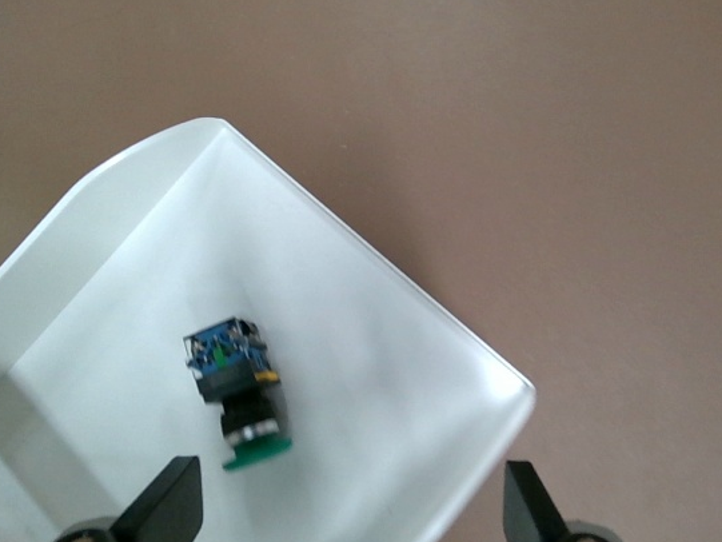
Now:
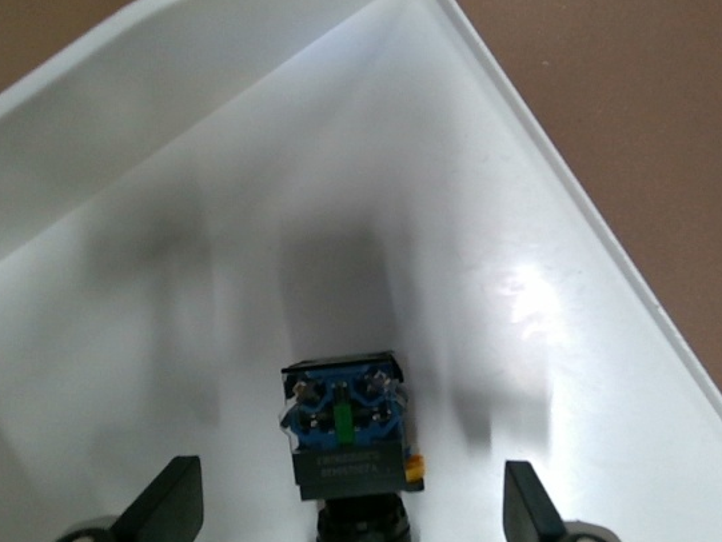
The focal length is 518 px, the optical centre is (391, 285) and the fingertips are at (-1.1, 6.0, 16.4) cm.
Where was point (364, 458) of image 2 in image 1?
[231, 372]
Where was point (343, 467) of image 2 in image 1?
[222, 380]
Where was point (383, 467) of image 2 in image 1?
[243, 375]
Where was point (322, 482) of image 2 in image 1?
[213, 391]
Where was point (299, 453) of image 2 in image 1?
[199, 378]
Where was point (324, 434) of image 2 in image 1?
[210, 365]
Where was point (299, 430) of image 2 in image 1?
[197, 367]
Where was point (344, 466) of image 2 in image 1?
[222, 379]
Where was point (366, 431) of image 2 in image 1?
[230, 358]
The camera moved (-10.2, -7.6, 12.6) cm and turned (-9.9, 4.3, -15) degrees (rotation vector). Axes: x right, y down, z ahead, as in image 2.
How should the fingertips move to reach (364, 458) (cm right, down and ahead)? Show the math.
Same point in image 1: (231, 372)
Lens distortion: small
With the camera's turn undone = (231, 372) rotated by (9.9, -4.3, 15) degrees = (183, 234)
Parallax in y = 234 - 458 = -224 px
Pixels from centre = 234 - 285 = -51 px
Depth = (focal length * move down - pixels from centre * move ahead) / parallax = (518 * (-7.6) - (-51) * 12.6) / (-224) = (-3936.8 - (-642.6)) / (-224) = -3294.2 / (-224) = 14.7 cm
Right of the camera = (x - centre x) * depth / focal length = (364 - 391) * 14.7 / 518 = -0.8 cm
Down from the camera = (y - centre y) * depth / focal length = (458 - 285) * 14.7 / 518 = 4.9 cm
From the fingertips = (right, down, depth) - fingertips = (-0.8, 4.9, 14.7) - (-1.1, 6.0, 16.4) = (0.3, -1.1, -1.7) cm
Between the fingers? maybe
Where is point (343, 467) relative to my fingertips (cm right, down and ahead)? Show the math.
Same point in image 1: (222, 380)
Lens distortion: small
With the camera's turn undone = (222, 380) rotated by (9.9, -4.3, 15) degrees = (172, 239)
Parallax in y = 239 - 467 = -228 px
Pixels from centre = 239 - 285 = -46 px
Depth = (focal length * move down - pixels from centre * move ahead) / parallax = (518 * (-7.6) - (-46) * 12.6) / (-228) = (-3936.8 - (-579.6)) / (-228) = -3357.2 / (-228) = 14.7 cm
Right of the camera = (x - centre x) * depth / focal length = (343 - 391) * 14.7 / 518 = -1.4 cm
Down from the camera = (y - centre y) * depth / focal length = (467 - 285) * 14.7 / 518 = 5.2 cm
From the fingertips = (right, down, depth) - fingertips = (-1.4, 5.2, 14.7) - (-1.1, 6.0, 16.4) = (-0.3, -0.8, -1.7) cm
Between the fingers? yes
